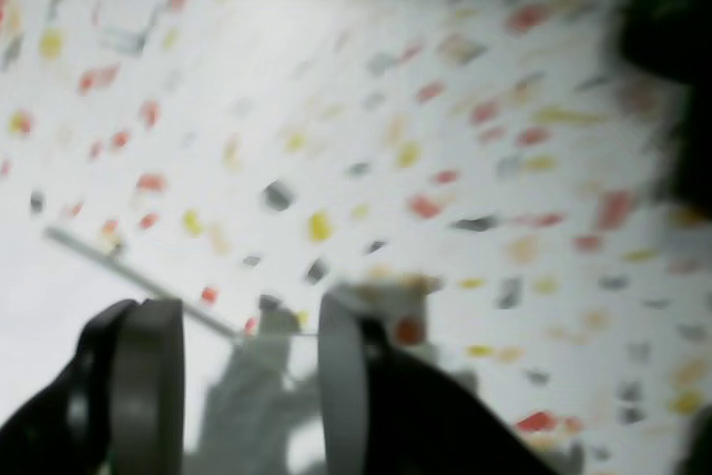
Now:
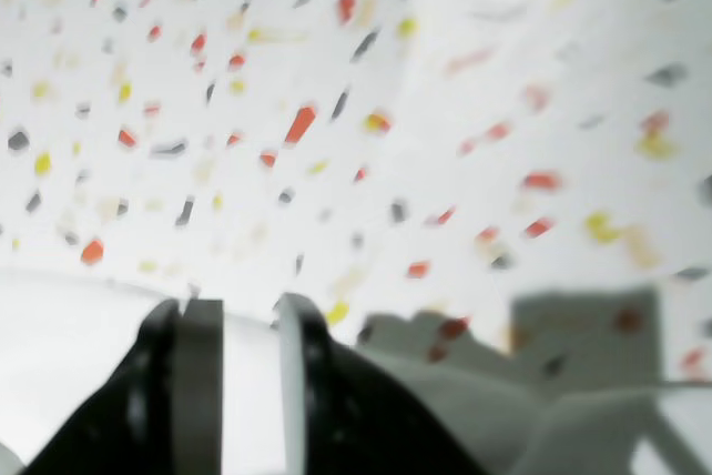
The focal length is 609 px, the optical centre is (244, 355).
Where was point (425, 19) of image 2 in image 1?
[64, 37]
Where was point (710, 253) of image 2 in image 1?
[263, 245]
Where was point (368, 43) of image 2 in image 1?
[15, 52]
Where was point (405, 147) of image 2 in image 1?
[44, 148]
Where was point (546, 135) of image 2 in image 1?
[155, 146]
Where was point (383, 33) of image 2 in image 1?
[27, 44]
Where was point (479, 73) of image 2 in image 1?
[106, 90]
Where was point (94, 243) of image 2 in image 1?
out of view
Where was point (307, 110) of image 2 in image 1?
out of view
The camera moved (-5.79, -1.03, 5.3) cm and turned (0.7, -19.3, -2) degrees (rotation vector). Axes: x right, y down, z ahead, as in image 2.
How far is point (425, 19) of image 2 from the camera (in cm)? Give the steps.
Same point in image 1: (64, 37)
Lens distortion: small
With the camera's turn undone = (64, 37) rotated by (-0.7, 19.3, 2) degrees = (285, 56)
Parallax in x = 285 - 425 = -140 px
Pixels from centre = 285 - 244 = 41 px
Depth = (focal length * move right - pixels from centre * move ahead) / parallax = (609 * (-5.79) - 41 * 5.3) / (-140) = (-3526.11 - 217.3) / (-140) = -3743.41 / (-140) = 26.7 cm
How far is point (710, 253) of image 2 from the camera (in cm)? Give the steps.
Same point in image 1: (263, 245)
Lens distortion: small
With the camera's turn undone = (263, 245) rotated by (-0.7, 19.3, 2) degrees = (483, 250)
Parallax in x = 483 - 710 = -227 px
Pixels from centre = 483 - 244 = 239 px
Depth = (focal length * move right - pixels from centre * move ahead) / parallax = (609 * (-5.79) - 239 * 5.3) / (-227) = (-3526.11 - 1266.7) / (-227) = -4792.81 / (-227) = 21.1 cm
